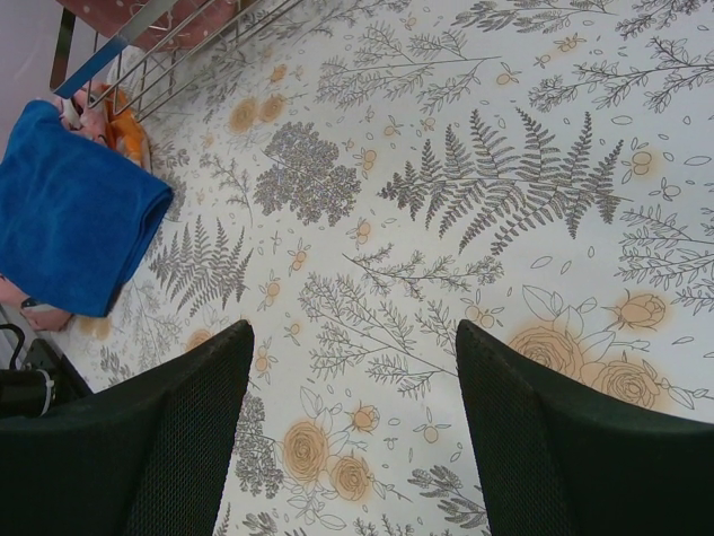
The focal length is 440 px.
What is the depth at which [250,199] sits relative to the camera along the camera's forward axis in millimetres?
411

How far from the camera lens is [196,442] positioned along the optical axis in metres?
0.098

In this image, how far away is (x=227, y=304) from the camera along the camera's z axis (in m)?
0.392

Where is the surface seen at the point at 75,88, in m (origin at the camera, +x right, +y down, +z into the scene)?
(-0.284, -0.181, 0.443)

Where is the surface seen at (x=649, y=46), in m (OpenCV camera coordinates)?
(0.167, -0.126, 0.252)

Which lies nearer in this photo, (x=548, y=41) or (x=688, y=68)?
(x=688, y=68)

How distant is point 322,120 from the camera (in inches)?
15.15

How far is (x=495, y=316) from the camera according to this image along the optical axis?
0.855 ft

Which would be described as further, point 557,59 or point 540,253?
point 557,59

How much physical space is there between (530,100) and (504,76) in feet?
0.096

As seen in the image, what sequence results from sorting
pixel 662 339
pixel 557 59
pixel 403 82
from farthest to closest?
pixel 403 82
pixel 557 59
pixel 662 339

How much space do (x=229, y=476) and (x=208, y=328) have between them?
126mm

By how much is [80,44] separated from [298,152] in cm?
32.3

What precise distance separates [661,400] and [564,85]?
0.619 feet

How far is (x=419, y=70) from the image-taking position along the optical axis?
34.0cm

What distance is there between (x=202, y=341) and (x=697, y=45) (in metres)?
0.405

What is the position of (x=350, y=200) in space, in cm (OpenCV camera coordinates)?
(-0.5, -5.2, 34.5)

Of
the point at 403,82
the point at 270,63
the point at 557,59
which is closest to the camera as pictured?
the point at 557,59

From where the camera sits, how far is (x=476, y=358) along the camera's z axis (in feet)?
0.400

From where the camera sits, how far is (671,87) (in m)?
0.240

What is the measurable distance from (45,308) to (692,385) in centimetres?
58.6

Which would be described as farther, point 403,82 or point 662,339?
point 403,82

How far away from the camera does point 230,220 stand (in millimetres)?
418
